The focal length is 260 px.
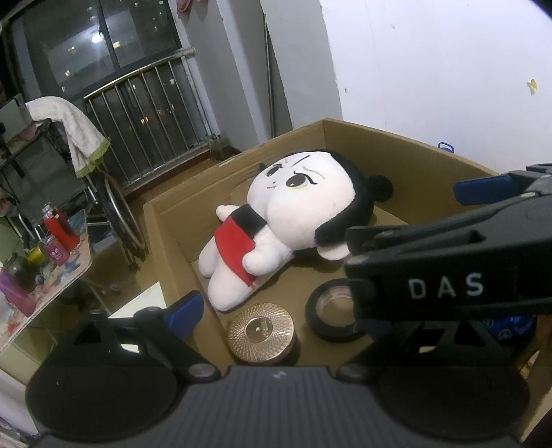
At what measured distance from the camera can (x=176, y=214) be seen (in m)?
0.324

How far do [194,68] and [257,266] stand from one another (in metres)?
2.248

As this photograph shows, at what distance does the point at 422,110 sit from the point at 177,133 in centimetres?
193.5

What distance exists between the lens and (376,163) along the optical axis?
31.8cm

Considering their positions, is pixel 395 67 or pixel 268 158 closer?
pixel 268 158

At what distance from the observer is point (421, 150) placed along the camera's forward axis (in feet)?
0.819

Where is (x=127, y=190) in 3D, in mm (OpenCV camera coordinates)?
(-1317, -405, 1918)

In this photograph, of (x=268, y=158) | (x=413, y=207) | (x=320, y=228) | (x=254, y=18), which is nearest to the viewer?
(x=320, y=228)

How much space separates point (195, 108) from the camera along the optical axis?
1.990 meters

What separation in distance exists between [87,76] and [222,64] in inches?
47.82

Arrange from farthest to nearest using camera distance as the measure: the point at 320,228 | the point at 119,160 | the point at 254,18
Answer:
the point at 119,160, the point at 254,18, the point at 320,228

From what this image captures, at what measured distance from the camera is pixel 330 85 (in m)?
0.625

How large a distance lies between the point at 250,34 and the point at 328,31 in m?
1.086

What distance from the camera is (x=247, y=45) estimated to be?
1274 mm

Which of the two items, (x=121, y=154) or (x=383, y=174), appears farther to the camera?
(x=121, y=154)

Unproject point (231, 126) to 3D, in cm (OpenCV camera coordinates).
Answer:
(-39.0, -89.5, 193.2)

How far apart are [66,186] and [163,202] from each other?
1151 millimetres

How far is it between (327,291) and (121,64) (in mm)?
2367

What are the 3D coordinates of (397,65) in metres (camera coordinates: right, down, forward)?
(0.395, -0.575, 0.653)

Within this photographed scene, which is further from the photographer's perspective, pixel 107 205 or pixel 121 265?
pixel 121 265

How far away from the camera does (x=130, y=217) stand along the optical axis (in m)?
1.373

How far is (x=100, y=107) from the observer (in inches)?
58.86

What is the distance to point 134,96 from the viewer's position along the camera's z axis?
1630mm
